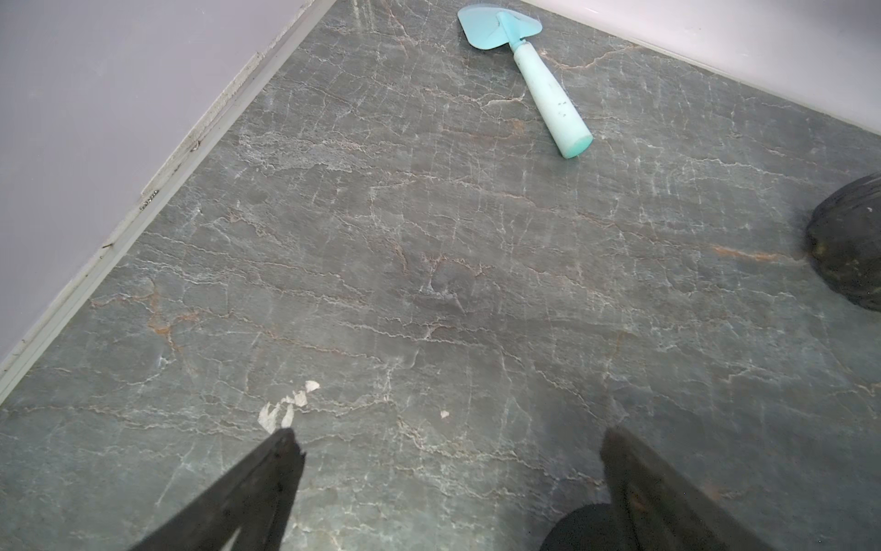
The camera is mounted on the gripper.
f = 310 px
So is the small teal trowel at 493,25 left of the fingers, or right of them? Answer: right
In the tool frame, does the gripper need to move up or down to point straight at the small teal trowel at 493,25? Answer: up
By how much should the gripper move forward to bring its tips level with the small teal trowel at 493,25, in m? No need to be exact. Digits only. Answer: 0.29
